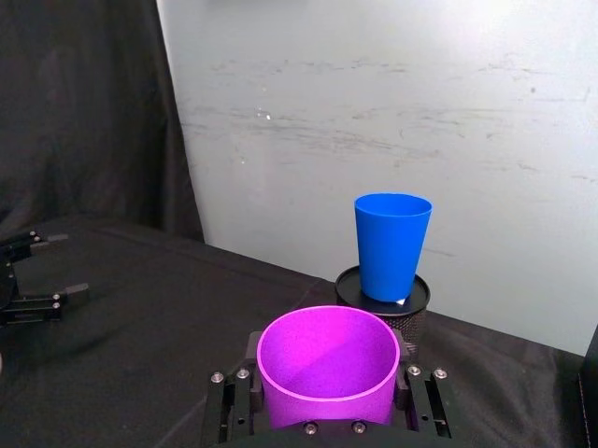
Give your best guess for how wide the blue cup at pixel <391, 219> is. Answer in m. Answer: 0.051 m
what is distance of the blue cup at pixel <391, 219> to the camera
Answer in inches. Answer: 11.0 in
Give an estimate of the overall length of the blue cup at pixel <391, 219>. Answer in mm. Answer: 97 mm
